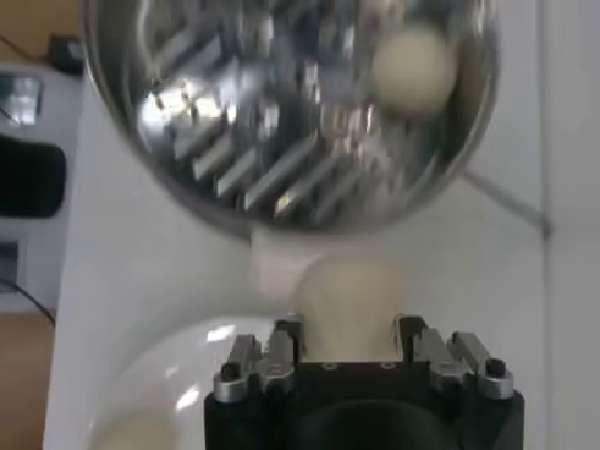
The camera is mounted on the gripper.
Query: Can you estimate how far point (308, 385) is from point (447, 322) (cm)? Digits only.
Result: 37.5
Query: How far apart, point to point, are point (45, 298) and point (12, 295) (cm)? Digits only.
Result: 6.7
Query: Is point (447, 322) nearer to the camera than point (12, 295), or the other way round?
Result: point (447, 322)
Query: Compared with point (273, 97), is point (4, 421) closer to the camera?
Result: no
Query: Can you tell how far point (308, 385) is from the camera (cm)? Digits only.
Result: 14.8
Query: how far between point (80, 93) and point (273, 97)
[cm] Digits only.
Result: 84.8
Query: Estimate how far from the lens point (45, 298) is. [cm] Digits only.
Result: 95.3
